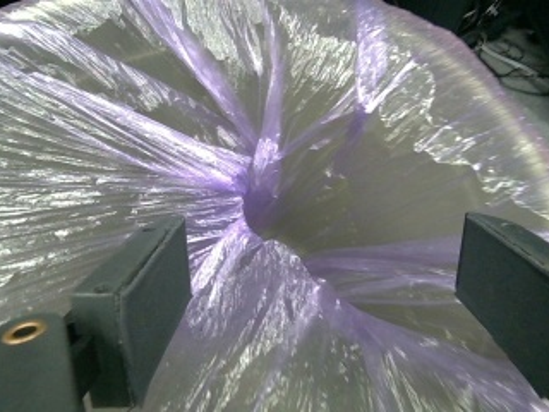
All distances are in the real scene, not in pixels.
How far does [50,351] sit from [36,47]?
138mm

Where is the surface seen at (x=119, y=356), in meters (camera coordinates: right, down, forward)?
(-0.026, 0.026, 0.065)

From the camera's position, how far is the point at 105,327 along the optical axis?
0.209ft

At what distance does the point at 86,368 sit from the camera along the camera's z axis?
6.2 centimetres

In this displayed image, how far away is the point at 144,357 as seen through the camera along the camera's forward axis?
0.235 ft

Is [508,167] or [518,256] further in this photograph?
[508,167]

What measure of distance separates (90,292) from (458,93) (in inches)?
5.32

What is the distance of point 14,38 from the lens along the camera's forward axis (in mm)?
145

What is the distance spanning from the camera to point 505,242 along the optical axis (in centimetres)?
7.7

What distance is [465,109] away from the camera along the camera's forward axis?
0.133 m

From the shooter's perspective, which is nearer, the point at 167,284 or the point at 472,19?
the point at 167,284

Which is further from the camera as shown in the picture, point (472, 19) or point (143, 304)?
point (472, 19)

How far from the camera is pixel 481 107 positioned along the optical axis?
132 mm

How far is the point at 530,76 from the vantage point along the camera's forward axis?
1.576m

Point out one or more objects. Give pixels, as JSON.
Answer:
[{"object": "purple liner", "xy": [271, 198]}]

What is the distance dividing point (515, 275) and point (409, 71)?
94mm

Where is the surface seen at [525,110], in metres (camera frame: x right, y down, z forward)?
(1.029, -0.390, 1.470)
